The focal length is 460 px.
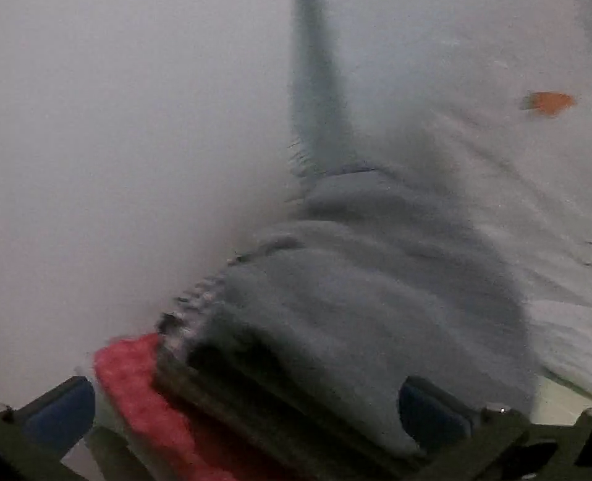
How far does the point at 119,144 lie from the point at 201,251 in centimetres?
13.8

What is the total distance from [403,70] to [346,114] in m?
0.076

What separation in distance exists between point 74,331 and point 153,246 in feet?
0.308

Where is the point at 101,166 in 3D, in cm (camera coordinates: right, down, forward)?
(-13.1, -5.2, 29.0)

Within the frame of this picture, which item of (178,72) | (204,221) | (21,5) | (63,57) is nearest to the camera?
(21,5)

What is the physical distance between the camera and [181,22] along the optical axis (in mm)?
315

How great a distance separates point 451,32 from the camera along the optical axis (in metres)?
0.404

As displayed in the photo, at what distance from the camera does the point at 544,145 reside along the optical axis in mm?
422

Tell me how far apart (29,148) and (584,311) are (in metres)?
0.557

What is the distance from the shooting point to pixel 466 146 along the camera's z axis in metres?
0.439

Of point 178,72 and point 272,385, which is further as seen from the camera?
point 178,72

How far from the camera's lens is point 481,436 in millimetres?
81

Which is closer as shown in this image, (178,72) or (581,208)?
(178,72)

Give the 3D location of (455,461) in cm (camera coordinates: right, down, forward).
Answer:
(3.0, 3.9, 7.3)

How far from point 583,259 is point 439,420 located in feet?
1.451

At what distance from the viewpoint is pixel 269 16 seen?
0.396m

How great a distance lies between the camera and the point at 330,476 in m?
0.212

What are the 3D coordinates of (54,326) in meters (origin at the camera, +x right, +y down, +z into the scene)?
(-0.164, 0.057, 0.279)

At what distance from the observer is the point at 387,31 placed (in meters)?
0.420

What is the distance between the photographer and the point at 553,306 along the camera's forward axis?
45.9 centimetres

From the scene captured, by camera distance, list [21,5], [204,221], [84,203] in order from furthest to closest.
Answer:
[204,221], [84,203], [21,5]

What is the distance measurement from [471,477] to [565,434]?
0.030 m
